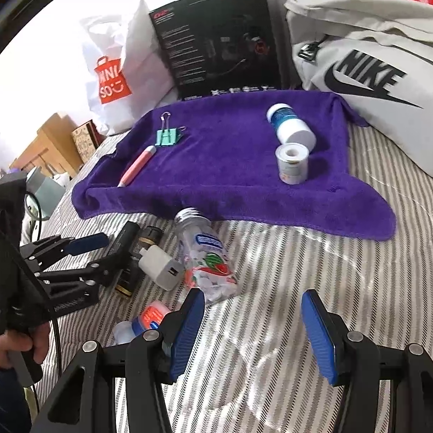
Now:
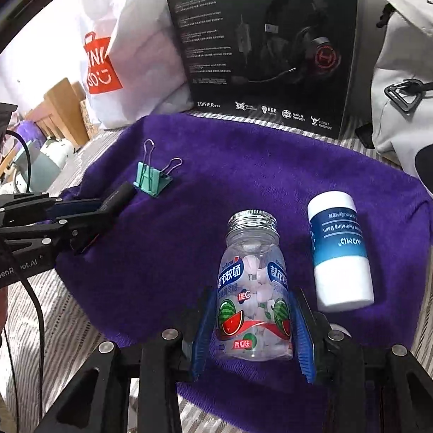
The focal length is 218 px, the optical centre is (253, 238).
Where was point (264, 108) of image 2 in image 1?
[231, 89]
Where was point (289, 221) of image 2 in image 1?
[261, 134]
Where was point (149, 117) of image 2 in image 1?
[154, 110]
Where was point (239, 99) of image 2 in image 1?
[214, 88]
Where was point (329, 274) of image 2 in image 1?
[283, 129]
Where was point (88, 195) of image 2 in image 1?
[122, 157]
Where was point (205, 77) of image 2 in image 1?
[188, 78]
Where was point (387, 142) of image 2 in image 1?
[310, 83]
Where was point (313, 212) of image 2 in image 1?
[270, 115]
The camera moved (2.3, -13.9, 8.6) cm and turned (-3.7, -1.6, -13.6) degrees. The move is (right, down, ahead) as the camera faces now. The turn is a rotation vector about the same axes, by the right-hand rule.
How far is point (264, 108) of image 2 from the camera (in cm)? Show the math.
Same point in image 1: (231, 89)
Lens distortion: too large to triangulate
Depth by eye ≈ 23.1 cm
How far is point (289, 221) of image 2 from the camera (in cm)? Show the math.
Same point in image 1: (261, 134)
Lens distortion: too large to triangulate
Depth by eye ≈ 17.0 cm
